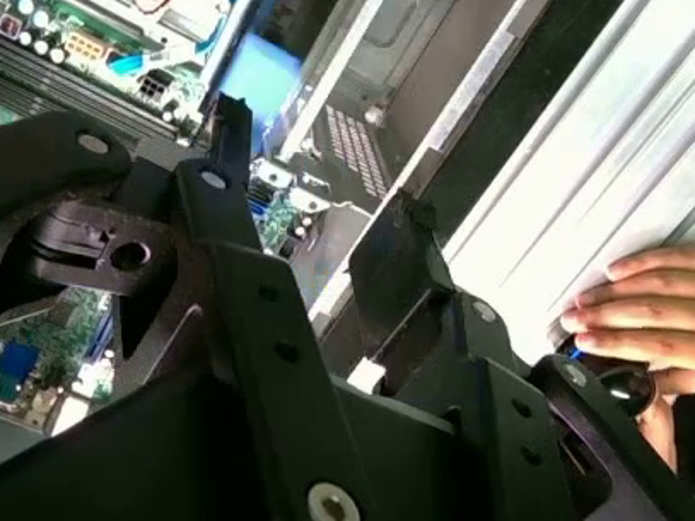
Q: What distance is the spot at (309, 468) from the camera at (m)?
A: 0.067 meters
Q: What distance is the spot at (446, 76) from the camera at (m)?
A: 0.324 meters
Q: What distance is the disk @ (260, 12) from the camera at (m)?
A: 0.224 meters
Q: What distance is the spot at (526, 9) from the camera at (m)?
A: 0.217 meters
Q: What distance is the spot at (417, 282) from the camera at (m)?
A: 0.129 meters
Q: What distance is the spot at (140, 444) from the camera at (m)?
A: 0.068 meters
